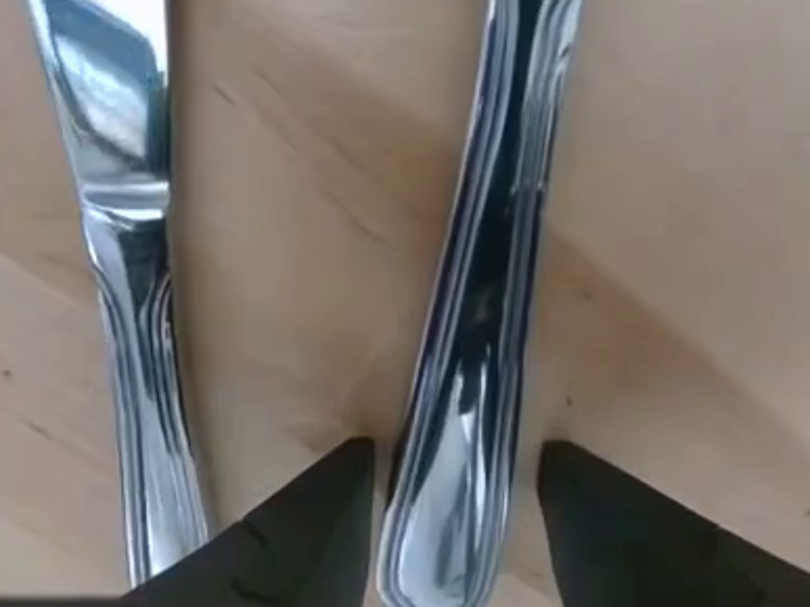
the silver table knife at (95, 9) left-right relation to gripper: left
